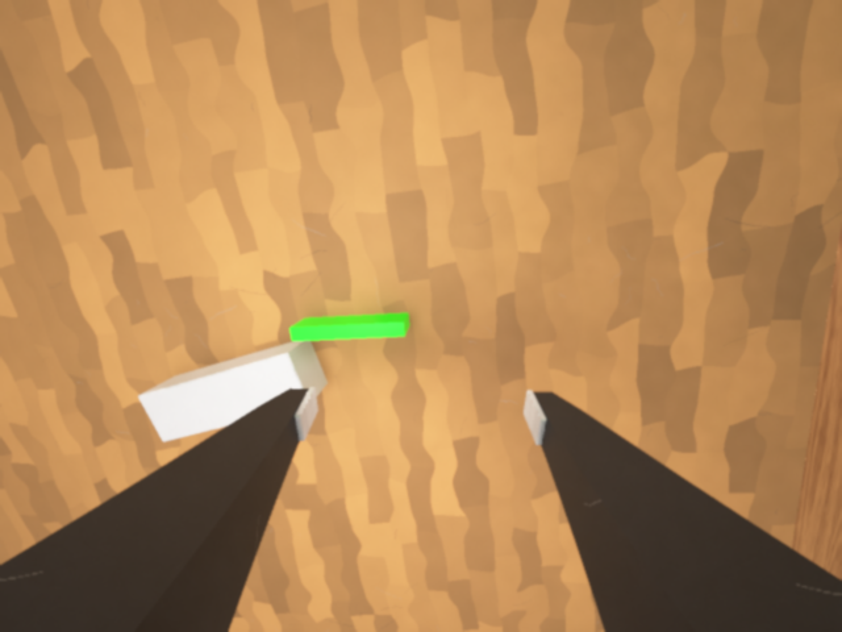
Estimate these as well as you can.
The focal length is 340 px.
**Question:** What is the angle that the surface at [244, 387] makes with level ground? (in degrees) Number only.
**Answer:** 0

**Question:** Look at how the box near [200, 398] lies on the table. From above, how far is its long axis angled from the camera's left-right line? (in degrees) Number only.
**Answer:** 18

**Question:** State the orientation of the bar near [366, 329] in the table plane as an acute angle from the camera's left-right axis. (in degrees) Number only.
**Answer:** 4

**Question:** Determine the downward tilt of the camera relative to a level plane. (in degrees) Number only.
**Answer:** 74

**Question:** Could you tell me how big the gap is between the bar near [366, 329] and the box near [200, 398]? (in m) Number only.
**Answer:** 0.004

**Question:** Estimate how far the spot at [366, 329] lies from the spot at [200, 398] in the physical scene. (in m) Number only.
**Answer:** 0.109

